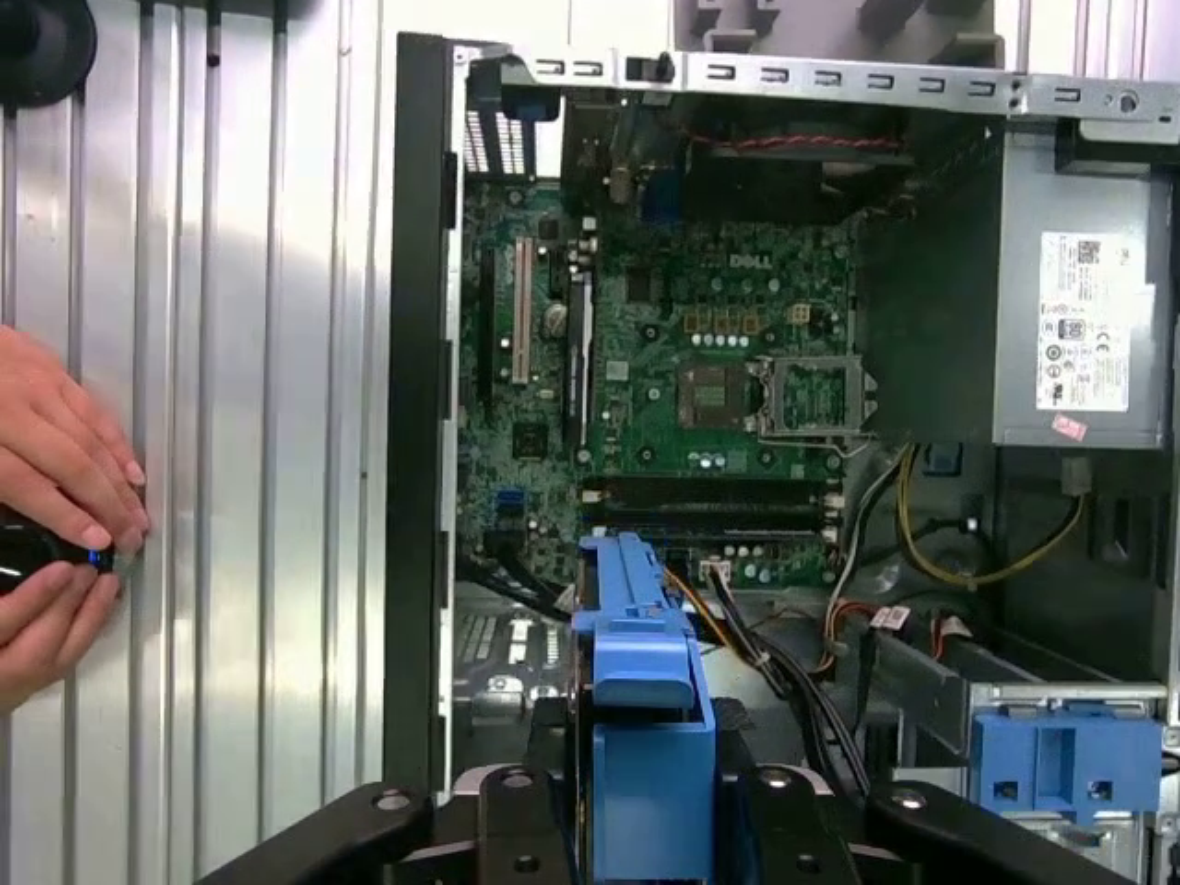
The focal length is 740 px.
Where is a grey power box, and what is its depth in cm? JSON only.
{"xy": [1018, 295], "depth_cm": 31.7}
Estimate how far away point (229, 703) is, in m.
0.460
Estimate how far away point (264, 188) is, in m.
0.453
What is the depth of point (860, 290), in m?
0.456
